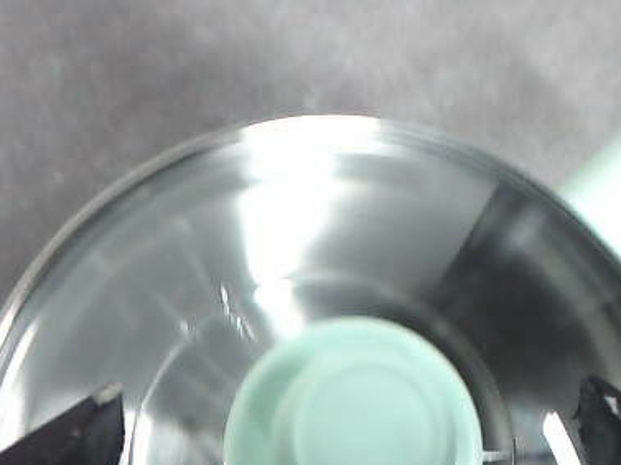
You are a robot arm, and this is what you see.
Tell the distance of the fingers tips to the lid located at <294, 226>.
Looks like 7.9 centimetres.
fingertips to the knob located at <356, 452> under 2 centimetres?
yes
